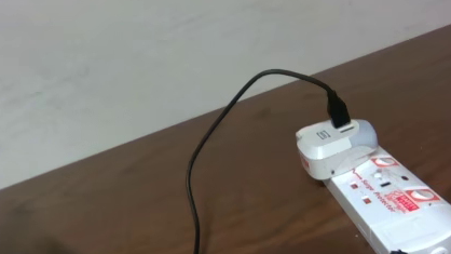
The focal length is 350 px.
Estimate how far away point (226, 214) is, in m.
0.38
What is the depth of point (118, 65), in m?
0.57
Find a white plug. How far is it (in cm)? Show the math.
Location: (335, 148)
Edges: (301, 158), (374, 133)
Apparent size = sqrt((374 - 301)**2 + (158 - 133)**2) = 77 px
Physical size ~ 7.0 cm
Distance = focal length * physical size / apparent size = 350 * 7.0 / 77 = 31.8 cm
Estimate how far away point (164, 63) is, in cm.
58.0
